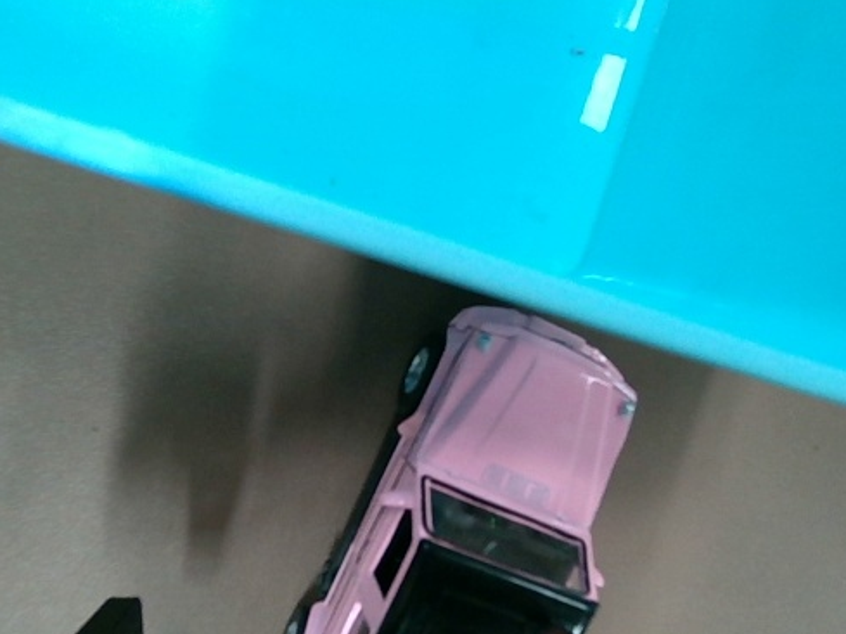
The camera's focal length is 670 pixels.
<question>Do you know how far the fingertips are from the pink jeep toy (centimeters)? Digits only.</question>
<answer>5.6</answer>
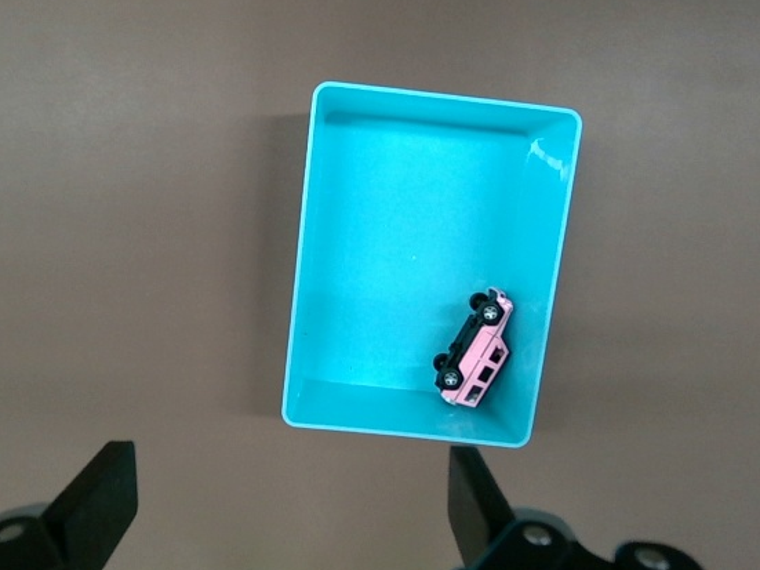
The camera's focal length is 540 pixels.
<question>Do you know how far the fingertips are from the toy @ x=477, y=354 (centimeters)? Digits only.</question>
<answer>42.6</answer>
